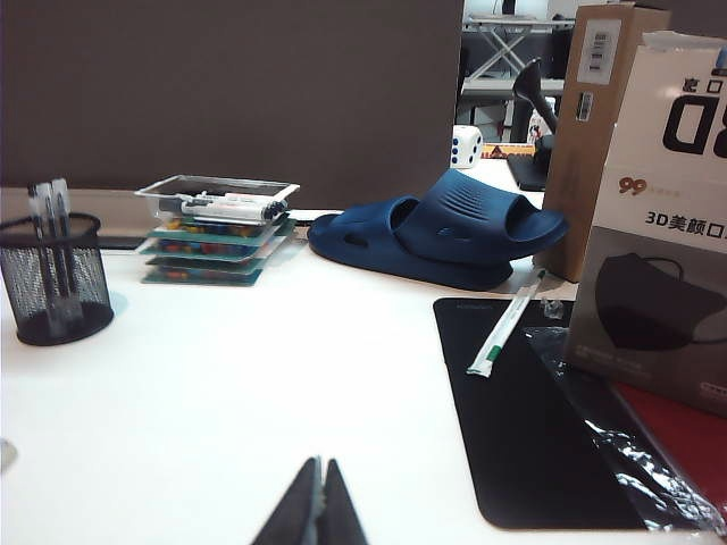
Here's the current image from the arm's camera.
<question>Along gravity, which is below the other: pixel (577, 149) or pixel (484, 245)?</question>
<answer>pixel (484, 245)</answer>
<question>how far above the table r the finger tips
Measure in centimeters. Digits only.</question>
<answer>18.4</answer>
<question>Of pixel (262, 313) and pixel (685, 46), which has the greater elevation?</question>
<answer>pixel (685, 46)</answer>
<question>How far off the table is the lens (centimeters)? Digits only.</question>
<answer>25.7</answer>
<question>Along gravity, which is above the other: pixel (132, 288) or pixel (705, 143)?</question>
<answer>pixel (705, 143)</answer>
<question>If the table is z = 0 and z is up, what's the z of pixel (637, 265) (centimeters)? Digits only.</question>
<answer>10.9</answer>
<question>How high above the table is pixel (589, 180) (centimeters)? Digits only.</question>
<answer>11.6</answer>
